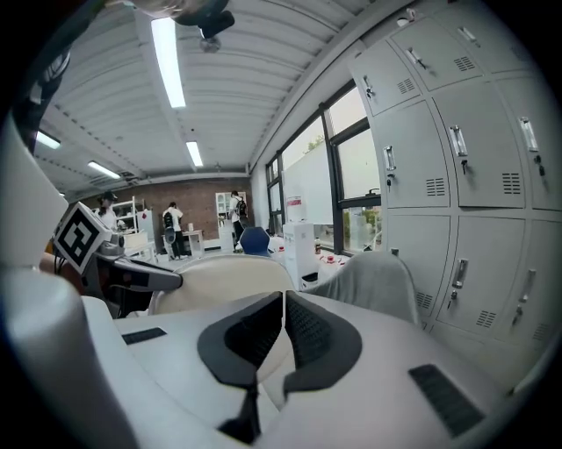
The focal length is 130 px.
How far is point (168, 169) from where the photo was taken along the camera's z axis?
352.5 cm

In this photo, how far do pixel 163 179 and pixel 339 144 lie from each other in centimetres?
513.0

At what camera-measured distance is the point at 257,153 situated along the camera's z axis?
3507mm

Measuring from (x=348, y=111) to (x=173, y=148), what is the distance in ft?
12.936

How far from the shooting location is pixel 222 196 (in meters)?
4.412

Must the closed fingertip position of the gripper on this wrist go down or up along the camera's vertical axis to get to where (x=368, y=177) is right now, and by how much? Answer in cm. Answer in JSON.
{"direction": "up", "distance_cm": 58.6}

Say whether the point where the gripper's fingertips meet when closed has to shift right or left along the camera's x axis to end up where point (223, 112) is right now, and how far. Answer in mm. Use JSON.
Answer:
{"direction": "left", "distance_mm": 1120}

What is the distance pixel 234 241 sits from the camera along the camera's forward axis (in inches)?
177.05

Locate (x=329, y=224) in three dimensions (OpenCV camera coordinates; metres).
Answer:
(0.718, -0.022, 2.011)

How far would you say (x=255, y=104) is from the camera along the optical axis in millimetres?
1887

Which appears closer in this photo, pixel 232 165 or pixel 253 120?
pixel 253 120

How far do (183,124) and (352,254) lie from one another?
3.819 metres

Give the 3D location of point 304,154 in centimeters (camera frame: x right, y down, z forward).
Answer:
(39.3, -134.8, 234.5)

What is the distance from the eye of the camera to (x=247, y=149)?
11.562 feet

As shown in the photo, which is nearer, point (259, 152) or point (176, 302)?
point (176, 302)

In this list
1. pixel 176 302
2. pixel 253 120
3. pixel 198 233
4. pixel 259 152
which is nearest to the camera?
pixel 176 302

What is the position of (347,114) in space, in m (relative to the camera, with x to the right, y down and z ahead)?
(0.847, -1.481, 1.367)

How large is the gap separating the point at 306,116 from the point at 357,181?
157.0cm

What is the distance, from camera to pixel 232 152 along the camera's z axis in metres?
3.521

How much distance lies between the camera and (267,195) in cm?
422.0

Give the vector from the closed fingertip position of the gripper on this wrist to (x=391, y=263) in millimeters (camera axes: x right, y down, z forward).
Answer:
(405, 88, 298)

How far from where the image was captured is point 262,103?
6.199 ft

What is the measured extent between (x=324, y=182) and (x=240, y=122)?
7.158ft

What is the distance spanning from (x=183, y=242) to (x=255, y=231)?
308.9 cm

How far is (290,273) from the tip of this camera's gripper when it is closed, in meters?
1.748

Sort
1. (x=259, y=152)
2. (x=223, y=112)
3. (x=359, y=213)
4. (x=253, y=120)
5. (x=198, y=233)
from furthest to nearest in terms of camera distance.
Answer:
(x=198, y=233), (x=259, y=152), (x=253, y=120), (x=223, y=112), (x=359, y=213)
